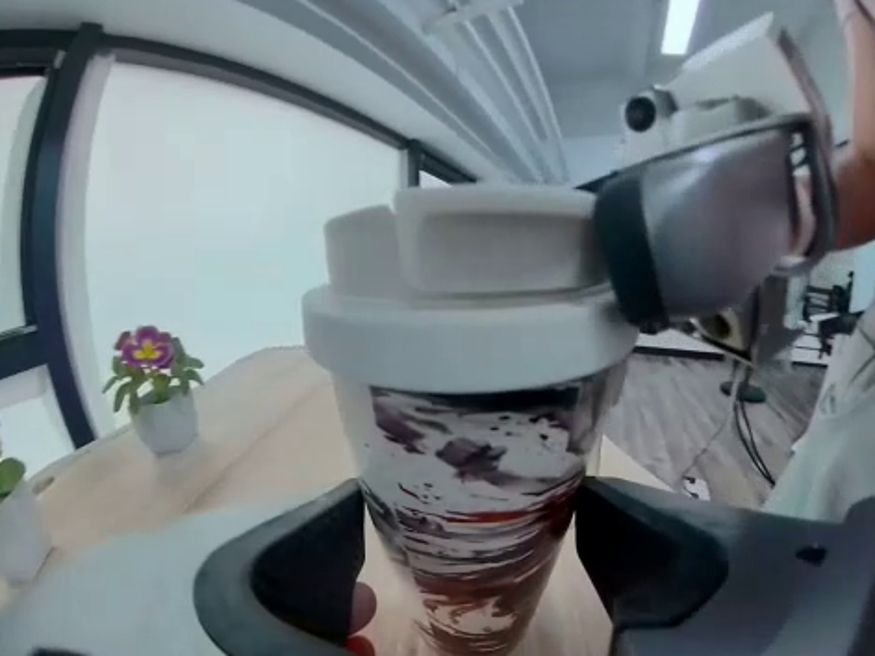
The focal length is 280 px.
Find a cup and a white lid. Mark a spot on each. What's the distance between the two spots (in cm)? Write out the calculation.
Cup: pixel (471, 482), depth ≈ 6.5 cm
White lid: pixel (471, 288), depth ≈ 5.5 cm
Gap across the image ≈ 4.5 cm
Depth gap = 6.5 - 5.5 = 1.0 cm
Distance = √(gap across the image² + depth gap²) = √(4.5² + 1.0²) = 4.6 cm
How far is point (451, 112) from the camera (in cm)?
139.5
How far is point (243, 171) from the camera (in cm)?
79.4
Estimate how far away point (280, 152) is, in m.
0.906
